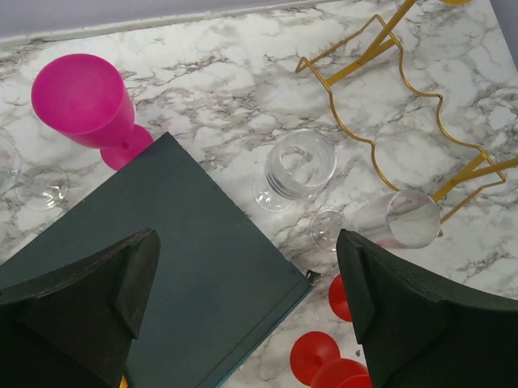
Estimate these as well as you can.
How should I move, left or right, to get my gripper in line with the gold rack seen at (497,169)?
right

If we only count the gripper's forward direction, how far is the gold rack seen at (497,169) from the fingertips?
about 207 mm

